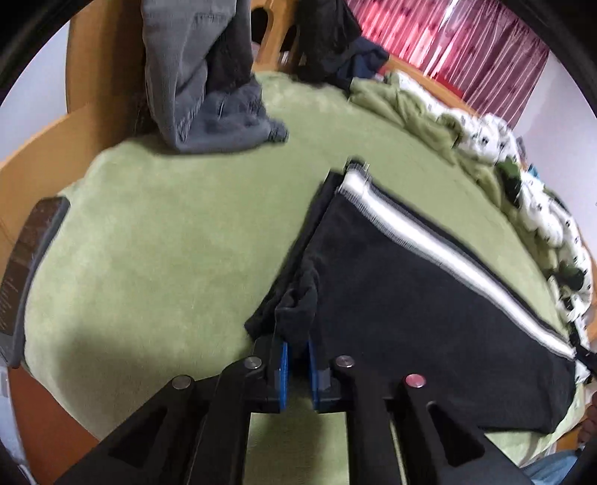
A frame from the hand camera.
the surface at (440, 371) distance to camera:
138 millimetres
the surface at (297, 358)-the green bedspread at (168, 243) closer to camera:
the surface at (297, 358)
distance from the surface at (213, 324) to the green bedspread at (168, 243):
59 millimetres
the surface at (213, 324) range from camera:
112 millimetres
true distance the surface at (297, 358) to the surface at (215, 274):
68 millimetres
